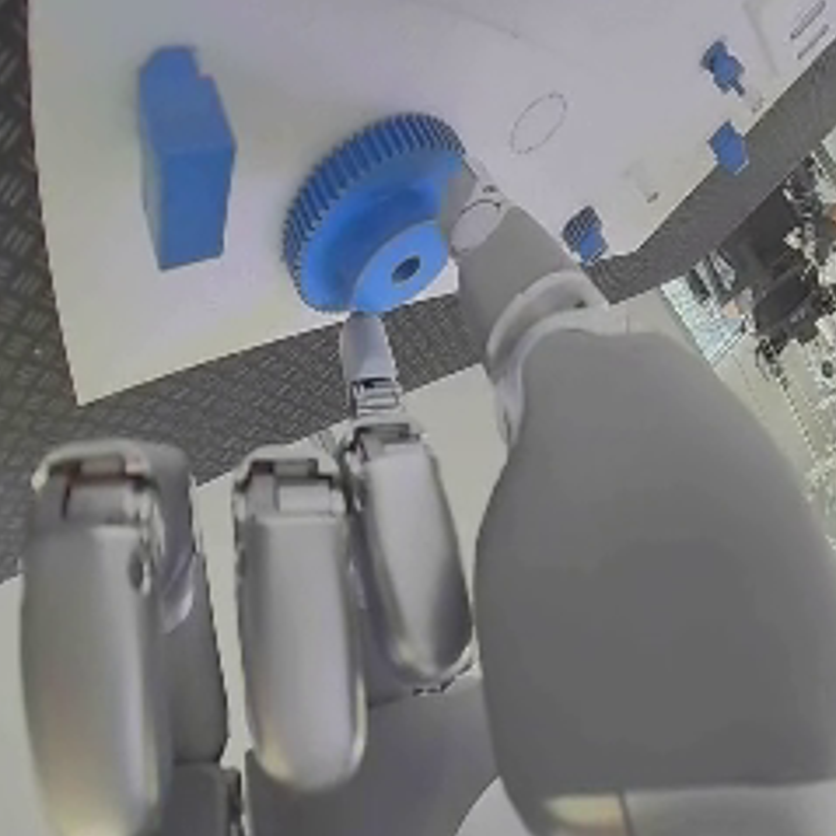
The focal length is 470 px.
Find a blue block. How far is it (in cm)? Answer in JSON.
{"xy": [183, 148], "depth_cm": 5.6}
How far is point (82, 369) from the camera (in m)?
0.102
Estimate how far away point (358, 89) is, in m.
0.096
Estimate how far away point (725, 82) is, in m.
0.174
